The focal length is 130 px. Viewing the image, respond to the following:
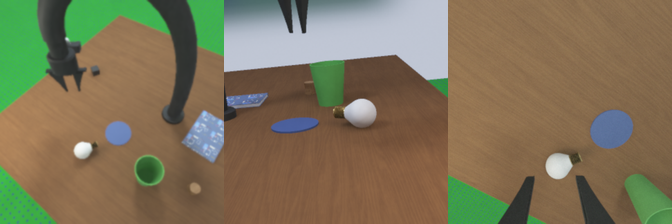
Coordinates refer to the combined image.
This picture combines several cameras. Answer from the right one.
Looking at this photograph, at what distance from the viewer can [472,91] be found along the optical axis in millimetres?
282

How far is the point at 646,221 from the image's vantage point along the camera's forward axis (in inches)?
11.11

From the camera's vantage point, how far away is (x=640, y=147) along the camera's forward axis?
351 millimetres

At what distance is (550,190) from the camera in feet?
1.244

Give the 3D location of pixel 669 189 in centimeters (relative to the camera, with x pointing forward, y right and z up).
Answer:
(40.2, 32.3, -22.8)

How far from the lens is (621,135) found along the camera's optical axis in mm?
333

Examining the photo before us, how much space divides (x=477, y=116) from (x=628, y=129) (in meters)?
0.368

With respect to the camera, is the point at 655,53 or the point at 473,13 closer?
the point at 473,13

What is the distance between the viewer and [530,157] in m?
0.342

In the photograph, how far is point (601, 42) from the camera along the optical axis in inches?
10.62

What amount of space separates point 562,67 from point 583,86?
0.205 ft

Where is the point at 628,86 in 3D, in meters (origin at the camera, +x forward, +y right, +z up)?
(0.301, 0.152, 0.056)

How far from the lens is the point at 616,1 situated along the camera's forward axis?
251 mm

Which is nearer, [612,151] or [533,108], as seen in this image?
[533,108]

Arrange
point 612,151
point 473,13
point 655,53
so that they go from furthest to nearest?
point 612,151, point 655,53, point 473,13

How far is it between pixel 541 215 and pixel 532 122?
0.317m

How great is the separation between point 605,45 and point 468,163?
0.439 metres
